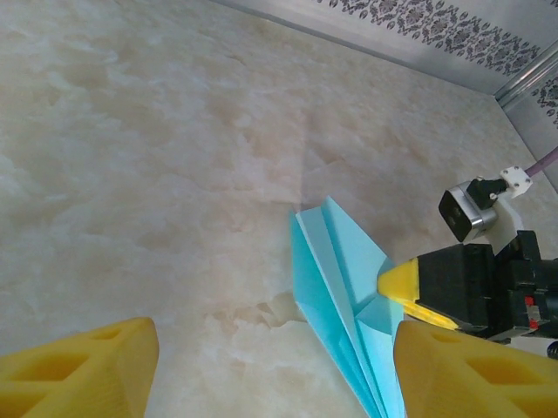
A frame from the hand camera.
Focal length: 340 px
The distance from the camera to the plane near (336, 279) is 28.3 cm.
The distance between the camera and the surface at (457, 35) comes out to 62.0 cm.
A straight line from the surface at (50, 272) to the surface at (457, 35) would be 72.3 cm long.
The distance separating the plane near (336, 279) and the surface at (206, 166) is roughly 15.5 cm.
